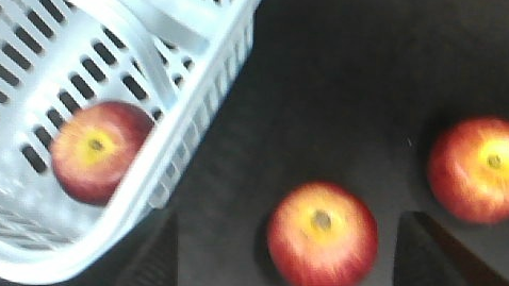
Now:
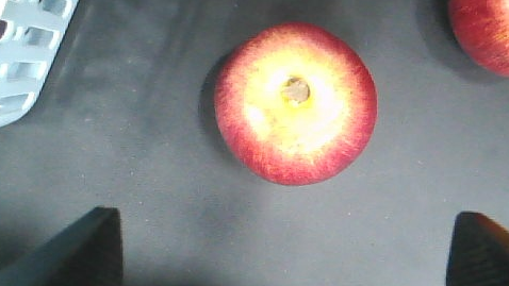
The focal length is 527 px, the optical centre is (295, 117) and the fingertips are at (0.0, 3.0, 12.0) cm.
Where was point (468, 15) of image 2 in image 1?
[437, 178]
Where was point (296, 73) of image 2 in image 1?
[321, 210]
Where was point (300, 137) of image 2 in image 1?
[325, 252]
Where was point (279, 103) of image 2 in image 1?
[310, 229]
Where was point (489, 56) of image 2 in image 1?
[455, 205]
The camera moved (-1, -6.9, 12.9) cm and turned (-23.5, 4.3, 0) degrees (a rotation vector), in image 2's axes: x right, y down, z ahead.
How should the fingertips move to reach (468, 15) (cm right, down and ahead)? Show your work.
Match in image 1: (437, 178)
Lens distortion: small
Corrected for the turn = (437, 178) rotated by (23.5, -4.3, 0) degrees = (399, -42)
Disparity in x = 399 - 468 = -69 px
Pixels from centre = 399 - 295 = 104 px
Depth = (focal length * move right - pixels from centre * move ahead) / disparity = (527 * (-1) - 104 * 12.9) / (-69) = (-527 - 1341.6) / (-69) = -1868.6 / (-69) = 27.1 cm
Right of the camera = (x - centre x) * depth / focal length = (468 - 295) * 27.1 / 527 = 8.9 cm
Down from the camera = (y - centre y) * depth / focal length = (15 - 117) * 27.1 / 527 = -5.2 cm
From the fingertips = (right, down, depth) - fingertips = (8.9, -5.2, 27.1) - (0.0, 3.0, 12.0) = (8.9, -8.2, 15.1) cm
Is that point where the fingertips would close? no
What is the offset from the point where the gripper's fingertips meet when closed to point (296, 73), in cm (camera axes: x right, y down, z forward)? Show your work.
Match in image 1: (321, 210)
Lens distortion: small
Corrected for the turn = (321, 210) rotated by (23.5, -4.3, 0) degrees = (281, -10)
Disparity in y = -10 - 73 = -83 px
Pixels from centre = -10 - 117 = -127 px
Depth = (focal length * move down - pixels from centre * move ahead) / disparity = (527 * (-6.9) - (-127) * 12.9) / (-83) = (-3636.3 - (-1638.3)) / (-83) = -1998 / (-83) = 24.1 cm
Right of the camera = (x - centre x) * depth / focal length = (296 - 295) * 24.1 / 527 = 0.0 cm
Down from the camera = (y - centre y) * depth / focal length = (73 - 117) * 24.1 / 527 = -2.0 cm
From the fingertips = (right, down, depth) - fingertips = (0.0, -2.0, 24.1) - (0.0, 3.0, 12.0) = (0.0, -5.0, 12.1) cm
Is that point where the fingertips would close? no
